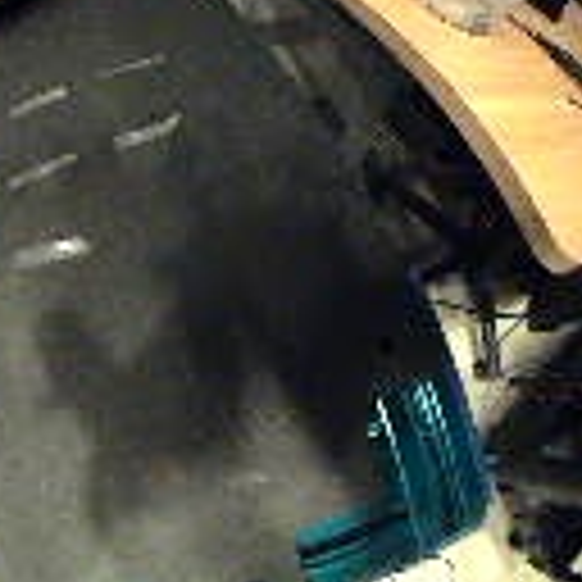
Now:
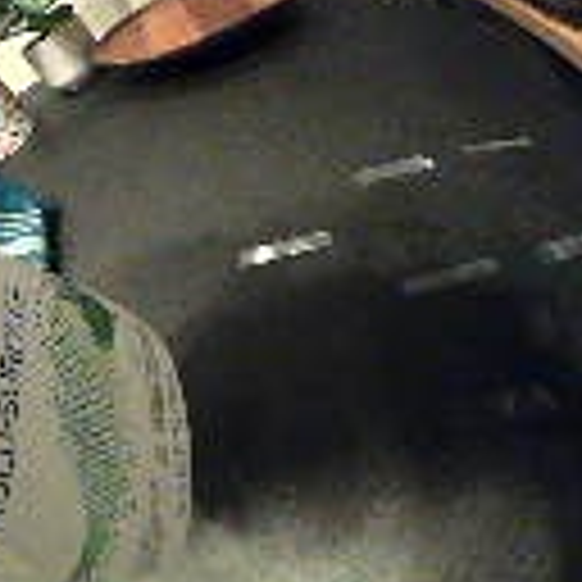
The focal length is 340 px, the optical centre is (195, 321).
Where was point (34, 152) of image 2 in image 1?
out of view
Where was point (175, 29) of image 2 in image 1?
out of view
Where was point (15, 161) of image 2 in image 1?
out of view
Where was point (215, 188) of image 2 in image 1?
out of view
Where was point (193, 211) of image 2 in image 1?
out of view
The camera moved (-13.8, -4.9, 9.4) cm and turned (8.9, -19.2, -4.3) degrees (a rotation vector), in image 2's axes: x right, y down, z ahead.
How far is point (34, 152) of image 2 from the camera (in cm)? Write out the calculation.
Match in image 1: out of view, so can't triangulate
Estimated depth ~ 36.9 cm
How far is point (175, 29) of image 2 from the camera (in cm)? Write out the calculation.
Match in image 1: out of view, so can't triangulate
Estimated depth ~ 30.6 cm
